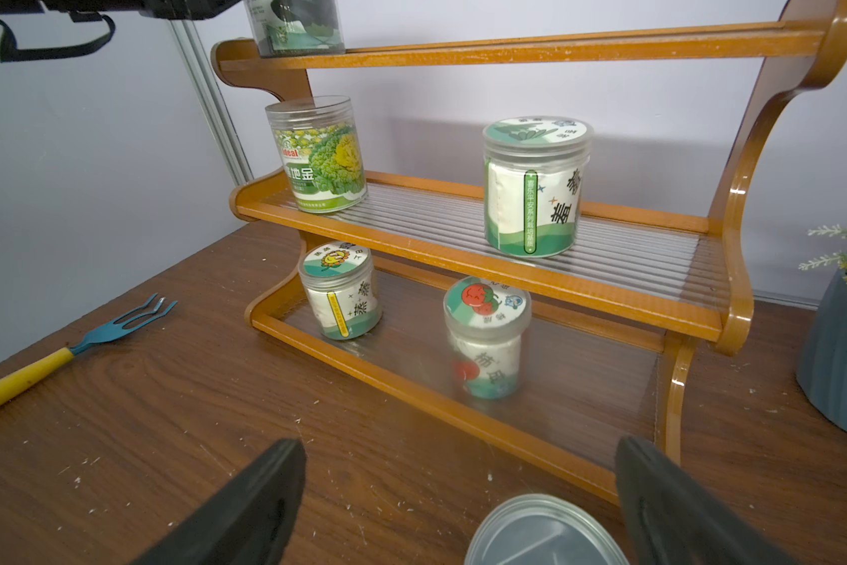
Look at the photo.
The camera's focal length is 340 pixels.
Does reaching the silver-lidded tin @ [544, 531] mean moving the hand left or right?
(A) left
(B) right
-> (B)
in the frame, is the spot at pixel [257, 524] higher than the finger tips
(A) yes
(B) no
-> (B)
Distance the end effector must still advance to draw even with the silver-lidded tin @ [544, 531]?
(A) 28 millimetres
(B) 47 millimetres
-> (A)
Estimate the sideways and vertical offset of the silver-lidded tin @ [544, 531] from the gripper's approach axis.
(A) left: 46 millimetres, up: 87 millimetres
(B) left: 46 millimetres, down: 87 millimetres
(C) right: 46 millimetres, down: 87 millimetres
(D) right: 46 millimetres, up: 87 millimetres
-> (C)
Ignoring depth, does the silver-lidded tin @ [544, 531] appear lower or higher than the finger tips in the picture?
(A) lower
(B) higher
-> (A)
